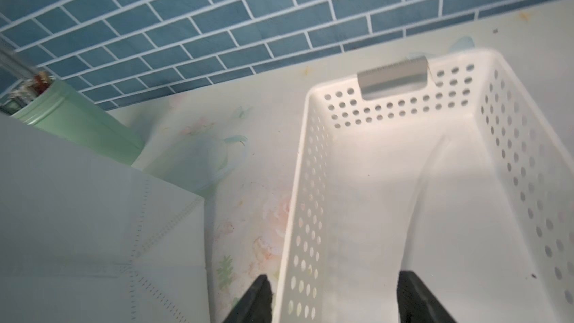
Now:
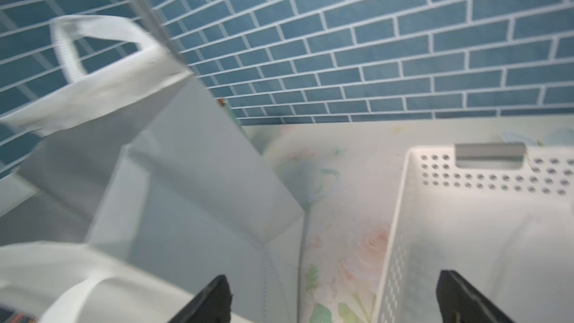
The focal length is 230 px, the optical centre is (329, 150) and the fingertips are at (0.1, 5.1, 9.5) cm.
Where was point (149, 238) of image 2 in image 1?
out of view
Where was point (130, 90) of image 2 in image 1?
out of view
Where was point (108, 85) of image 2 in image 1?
out of view
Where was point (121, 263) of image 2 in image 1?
out of view
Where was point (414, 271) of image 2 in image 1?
[336, 226]
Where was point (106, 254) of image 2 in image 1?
out of view
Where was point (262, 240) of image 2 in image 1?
[124, 260]
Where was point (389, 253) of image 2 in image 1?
[291, 224]
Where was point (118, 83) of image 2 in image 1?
out of view
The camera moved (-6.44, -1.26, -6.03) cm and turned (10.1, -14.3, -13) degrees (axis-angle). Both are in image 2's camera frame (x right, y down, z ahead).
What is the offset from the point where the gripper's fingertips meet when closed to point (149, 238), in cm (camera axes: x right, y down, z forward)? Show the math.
In image 1: out of view, so can't triangulate
Estimated depth ≈ 15.9 cm
Right of the camera ≈ -12.5 cm
Down from the camera ≈ 5.6 cm
Offset = (right, down, depth) - fingertips = (-12.5, 5.6, 15.9) - (0.1, 5.1, 9.5) = (-12.6, 0.5, 6.4) cm
Is that point where the fingertips would close? no
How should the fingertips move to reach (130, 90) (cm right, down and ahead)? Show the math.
In image 1: out of view, so can't triangulate
Estimated depth ≈ 21.7 cm
Right of the camera ≈ -18.9 cm
Down from the camera ≈ -5.3 cm
Offset = (right, down, depth) - fingertips = (-18.9, -5.3, 21.7) - (0.1, 5.1, 9.5) = (-19.0, -10.4, 12.2) cm
Is that point where the fingertips would close? no
